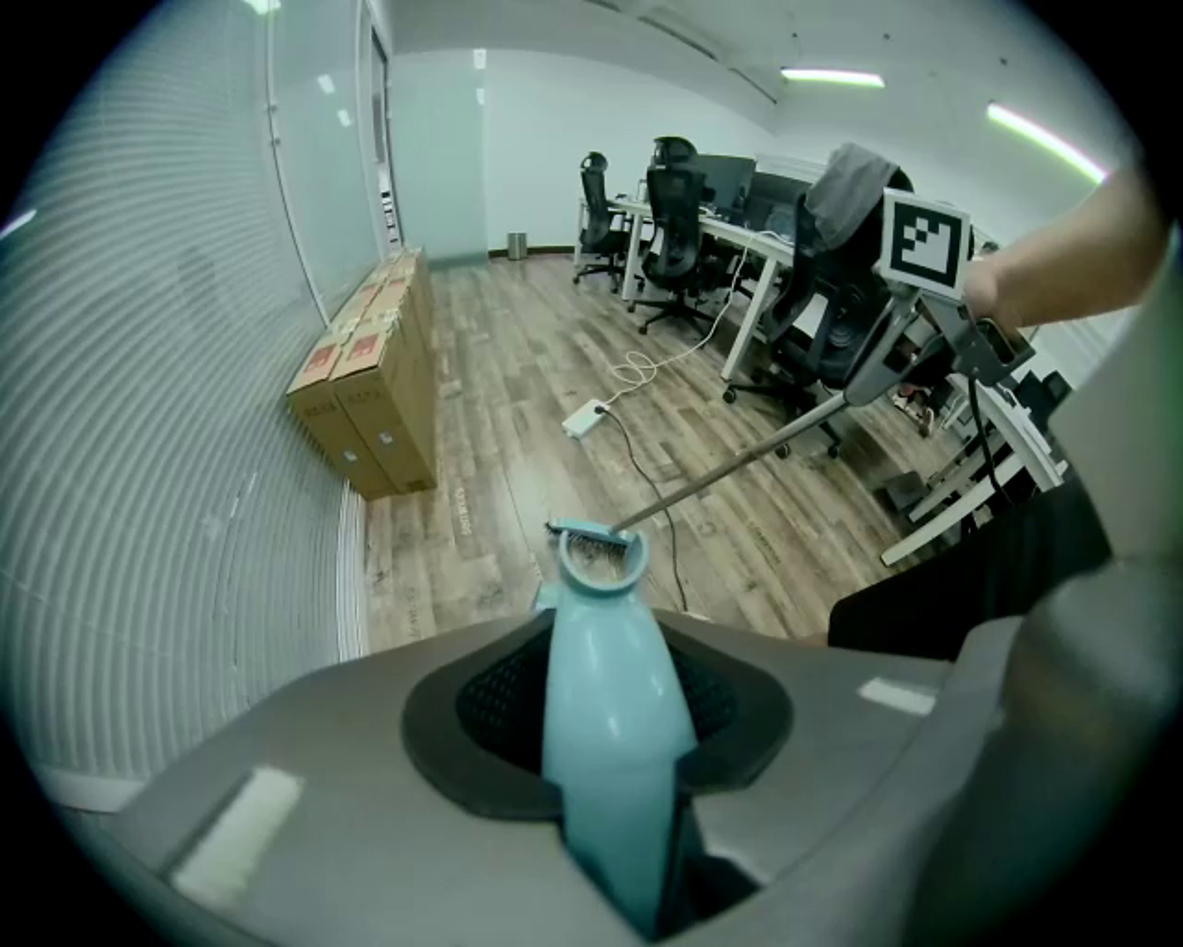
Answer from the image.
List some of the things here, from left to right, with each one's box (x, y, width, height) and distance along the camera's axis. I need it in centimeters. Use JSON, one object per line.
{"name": "cardboard box", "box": [331, 307, 105, 185], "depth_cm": 53.6}
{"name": "gray trash can", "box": [506, 233, 21, 28], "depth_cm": 275.3}
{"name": "white power strip", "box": [562, 400, 44, 38], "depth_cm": 109.6}
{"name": "white desk", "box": [573, 200, 220, 181], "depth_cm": 90.5}

